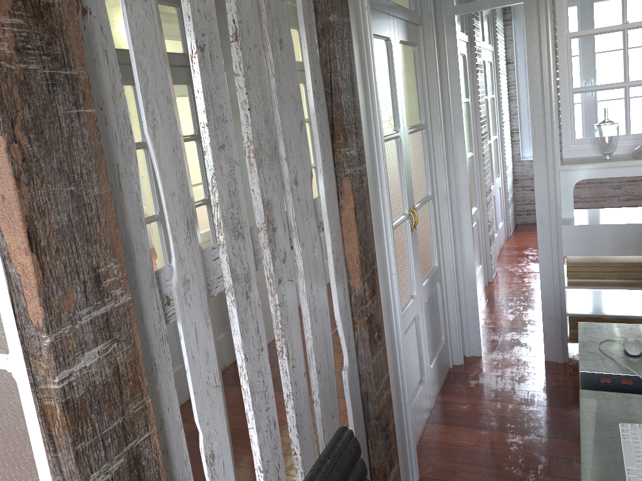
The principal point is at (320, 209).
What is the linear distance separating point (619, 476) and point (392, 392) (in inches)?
41.6

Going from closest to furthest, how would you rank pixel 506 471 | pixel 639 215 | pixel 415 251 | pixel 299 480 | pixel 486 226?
1. pixel 299 480
2. pixel 506 471
3. pixel 415 251
4. pixel 639 215
5. pixel 486 226

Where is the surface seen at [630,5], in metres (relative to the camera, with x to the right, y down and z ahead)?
(1.77, -1.17, 3.17)

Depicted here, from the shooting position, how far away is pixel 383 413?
7.17ft

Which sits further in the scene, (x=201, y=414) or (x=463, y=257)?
(x=463, y=257)

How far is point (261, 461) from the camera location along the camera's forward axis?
1.44m

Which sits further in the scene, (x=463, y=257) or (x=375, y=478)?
(x=463, y=257)

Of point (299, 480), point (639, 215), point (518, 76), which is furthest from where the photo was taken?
point (518, 76)

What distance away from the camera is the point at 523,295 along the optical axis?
15.0ft

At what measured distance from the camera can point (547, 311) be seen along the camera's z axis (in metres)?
3.37

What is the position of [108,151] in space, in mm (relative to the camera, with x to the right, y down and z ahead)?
(-387, -106, 1011)

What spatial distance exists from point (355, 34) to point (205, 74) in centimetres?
94

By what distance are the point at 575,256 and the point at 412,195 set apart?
1.24m

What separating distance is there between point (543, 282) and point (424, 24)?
1.68m

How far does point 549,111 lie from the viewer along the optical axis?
3.12 metres

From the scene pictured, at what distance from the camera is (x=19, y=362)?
1324 mm

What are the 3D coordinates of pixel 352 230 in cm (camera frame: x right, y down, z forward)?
(11, 7, 201)

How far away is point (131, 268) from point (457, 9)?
2.76 m

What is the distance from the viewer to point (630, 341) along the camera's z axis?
193 centimetres

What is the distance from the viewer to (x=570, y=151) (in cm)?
344

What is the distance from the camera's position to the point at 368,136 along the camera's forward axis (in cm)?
216

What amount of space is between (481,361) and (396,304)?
1.49 m

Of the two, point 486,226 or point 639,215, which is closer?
point 639,215
